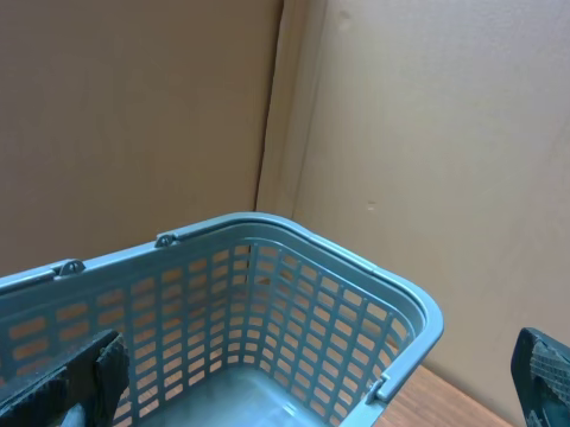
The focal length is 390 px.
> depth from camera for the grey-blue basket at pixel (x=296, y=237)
The grey-blue basket at pixel (x=296, y=237) is at a depth of 51.5 cm.
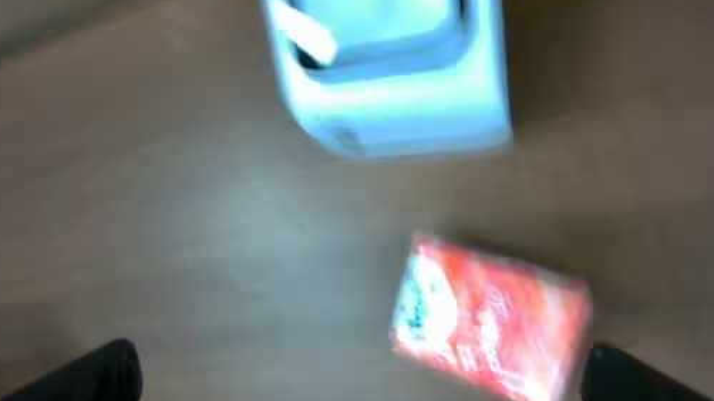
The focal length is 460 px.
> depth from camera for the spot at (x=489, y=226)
The spot at (x=489, y=226) is at a depth of 22.6 cm.
